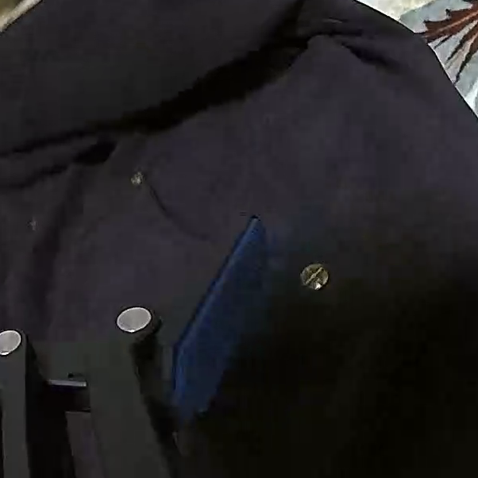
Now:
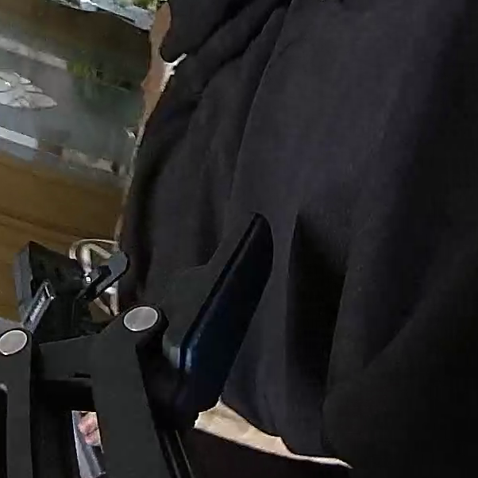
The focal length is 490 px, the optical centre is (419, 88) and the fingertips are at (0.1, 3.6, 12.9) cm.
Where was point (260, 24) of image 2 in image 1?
[55, 169]
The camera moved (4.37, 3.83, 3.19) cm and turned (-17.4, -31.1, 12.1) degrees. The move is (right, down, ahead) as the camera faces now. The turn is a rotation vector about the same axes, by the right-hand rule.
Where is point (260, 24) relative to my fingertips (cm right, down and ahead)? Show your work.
Same point in image 1: (55, 169)
Lens distortion: too large to triangulate
Estimated depth ≈ 32.9 cm
Right of the camera ≈ -11.2 cm
Down from the camera ≈ -4.5 cm
Offset = (right, down, depth) - fingertips = (-11.2, -4.5, 32.9) - (0.1, 3.6, 12.9) = (-11.3, -8.1, 20.0) cm
Would closing now pinch that exact spot? no
